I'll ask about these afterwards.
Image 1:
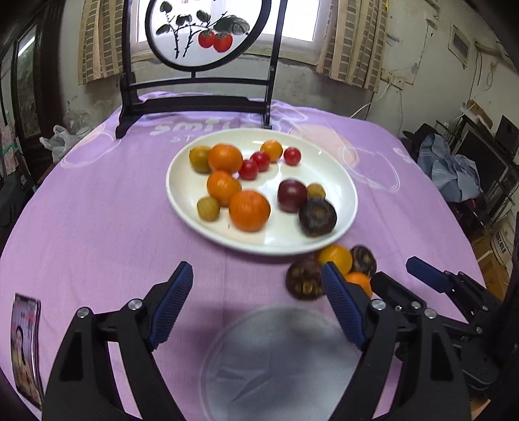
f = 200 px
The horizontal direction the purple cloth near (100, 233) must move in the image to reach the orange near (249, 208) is right.
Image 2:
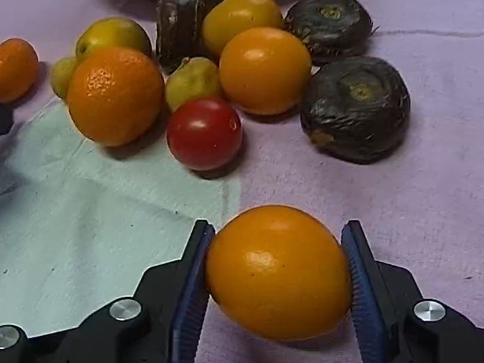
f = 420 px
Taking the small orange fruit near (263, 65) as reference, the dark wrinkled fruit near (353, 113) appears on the right side in the photo.
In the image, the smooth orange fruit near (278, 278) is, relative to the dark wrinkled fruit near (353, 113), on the left.
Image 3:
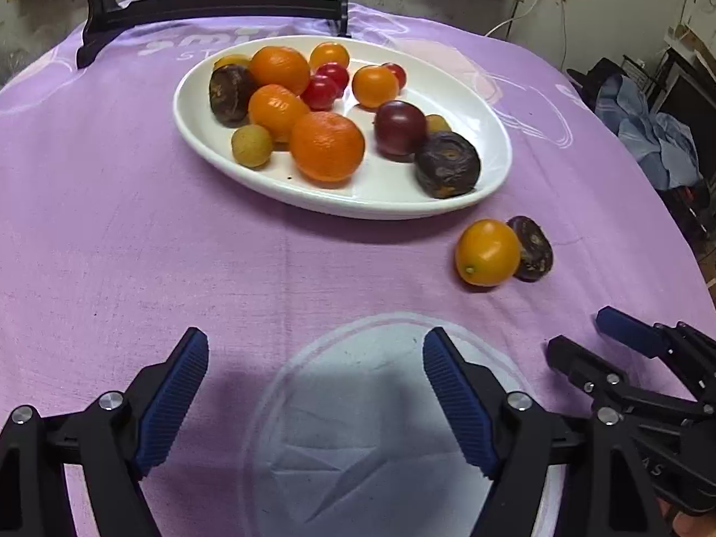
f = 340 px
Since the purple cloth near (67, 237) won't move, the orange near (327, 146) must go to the left in the image to meet it.
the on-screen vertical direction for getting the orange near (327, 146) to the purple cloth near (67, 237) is down
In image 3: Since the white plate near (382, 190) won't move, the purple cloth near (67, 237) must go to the right in the image to meet it.
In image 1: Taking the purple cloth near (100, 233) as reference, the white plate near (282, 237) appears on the right side in the photo.
